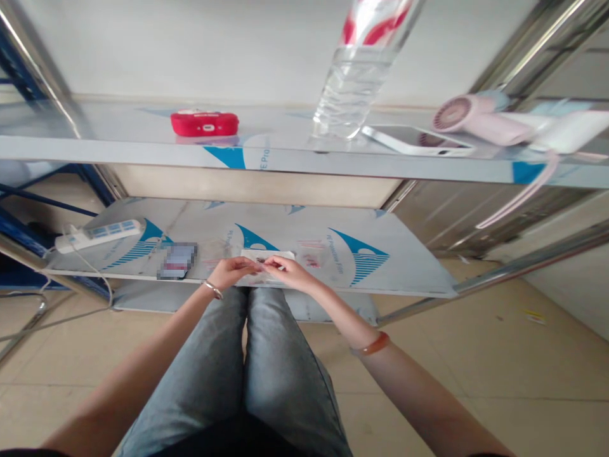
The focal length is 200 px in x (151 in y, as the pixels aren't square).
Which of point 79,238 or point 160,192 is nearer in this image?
point 79,238

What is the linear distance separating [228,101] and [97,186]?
26.78 inches

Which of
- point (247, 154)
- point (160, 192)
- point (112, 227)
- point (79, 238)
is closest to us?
point (247, 154)

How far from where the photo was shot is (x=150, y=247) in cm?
54.1

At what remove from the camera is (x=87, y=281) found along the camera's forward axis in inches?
24.43

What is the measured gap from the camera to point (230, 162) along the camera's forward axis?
0.764ft

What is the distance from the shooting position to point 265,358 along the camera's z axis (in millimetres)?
389

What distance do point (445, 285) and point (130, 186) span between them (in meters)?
1.180

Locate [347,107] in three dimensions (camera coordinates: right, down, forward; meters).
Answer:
(0.052, -0.210, 0.292)

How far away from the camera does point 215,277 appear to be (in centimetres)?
33.6

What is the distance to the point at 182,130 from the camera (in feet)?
0.749

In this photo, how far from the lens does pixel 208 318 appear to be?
0.416 metres

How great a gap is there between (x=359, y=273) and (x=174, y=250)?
1.843 ft

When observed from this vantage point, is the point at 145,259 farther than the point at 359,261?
No

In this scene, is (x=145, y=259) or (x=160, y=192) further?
(x=160, y=192)

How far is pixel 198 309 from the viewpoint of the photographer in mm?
291

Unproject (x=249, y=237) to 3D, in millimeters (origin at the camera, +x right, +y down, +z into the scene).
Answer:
(-187, 43, 676)

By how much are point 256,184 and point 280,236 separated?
12.00 inches

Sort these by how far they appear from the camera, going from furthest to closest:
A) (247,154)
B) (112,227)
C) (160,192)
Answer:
1. (160,192)
2. (112,227)
3. (247,154)

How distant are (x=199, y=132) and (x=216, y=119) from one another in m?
0.030

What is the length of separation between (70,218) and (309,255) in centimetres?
125.5

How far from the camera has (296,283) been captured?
36.7 centimetres

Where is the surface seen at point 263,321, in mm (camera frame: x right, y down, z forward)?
(-95, 291, 467)
